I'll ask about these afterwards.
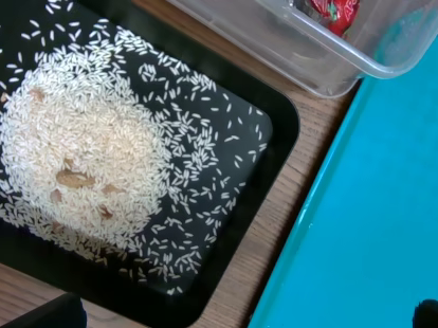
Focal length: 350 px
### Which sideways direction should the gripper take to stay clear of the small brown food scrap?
Right

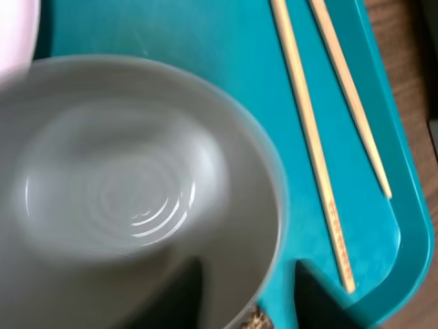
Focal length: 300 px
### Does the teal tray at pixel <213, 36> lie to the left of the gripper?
Yes

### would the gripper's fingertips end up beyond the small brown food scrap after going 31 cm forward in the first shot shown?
Yes

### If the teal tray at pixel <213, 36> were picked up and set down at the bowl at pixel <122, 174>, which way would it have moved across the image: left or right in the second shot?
Left

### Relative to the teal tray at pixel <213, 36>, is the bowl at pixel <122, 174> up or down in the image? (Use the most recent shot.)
Down

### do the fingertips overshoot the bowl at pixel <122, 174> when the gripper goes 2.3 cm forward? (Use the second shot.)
No

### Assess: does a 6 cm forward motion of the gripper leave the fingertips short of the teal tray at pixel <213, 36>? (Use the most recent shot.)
Yes

